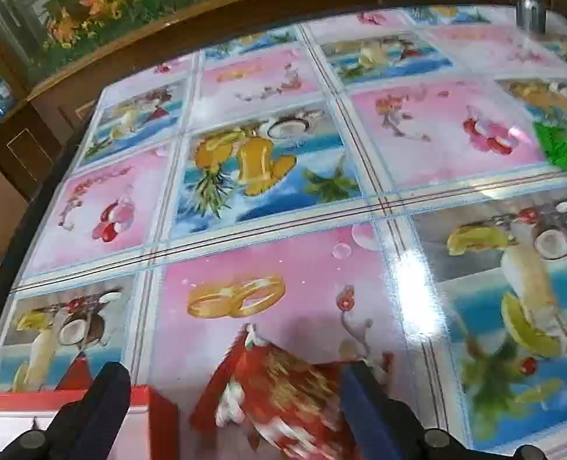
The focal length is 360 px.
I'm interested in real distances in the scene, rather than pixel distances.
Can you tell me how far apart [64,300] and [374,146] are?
0.238 meters

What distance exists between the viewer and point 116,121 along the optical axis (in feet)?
1.268

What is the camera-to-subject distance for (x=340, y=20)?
1.399ft

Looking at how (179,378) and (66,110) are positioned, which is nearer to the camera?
(179,378)

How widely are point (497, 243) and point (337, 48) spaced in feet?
0.995

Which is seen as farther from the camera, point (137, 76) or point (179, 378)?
point (137, 76)

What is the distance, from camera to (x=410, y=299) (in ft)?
0.518

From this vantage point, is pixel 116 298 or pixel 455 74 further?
pixel 455 74

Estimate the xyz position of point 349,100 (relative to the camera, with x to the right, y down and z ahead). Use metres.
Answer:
(0.057, -0.109, 0.285)

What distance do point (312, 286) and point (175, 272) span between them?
0.267 feet

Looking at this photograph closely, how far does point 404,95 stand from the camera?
0.276 m

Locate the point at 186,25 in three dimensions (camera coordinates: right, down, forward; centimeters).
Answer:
(-27.4, -64.6, 96.4)

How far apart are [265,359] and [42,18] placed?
4.406 ft

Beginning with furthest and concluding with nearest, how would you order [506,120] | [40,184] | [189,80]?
[189,80]
[40,184]
[506,120]

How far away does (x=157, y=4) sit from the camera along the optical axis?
947mm

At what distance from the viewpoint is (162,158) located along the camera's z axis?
29.4 cm

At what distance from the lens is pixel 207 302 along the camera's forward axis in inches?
7.18

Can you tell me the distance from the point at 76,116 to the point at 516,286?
1.337m

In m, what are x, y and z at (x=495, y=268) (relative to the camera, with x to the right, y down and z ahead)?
(0.106, 0.016, 0.156)

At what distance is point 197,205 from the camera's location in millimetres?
239

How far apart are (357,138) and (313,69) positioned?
5.72 inches

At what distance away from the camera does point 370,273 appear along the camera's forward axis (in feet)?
0.564

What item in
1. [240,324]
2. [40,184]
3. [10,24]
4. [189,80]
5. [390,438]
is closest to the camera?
[390,438]
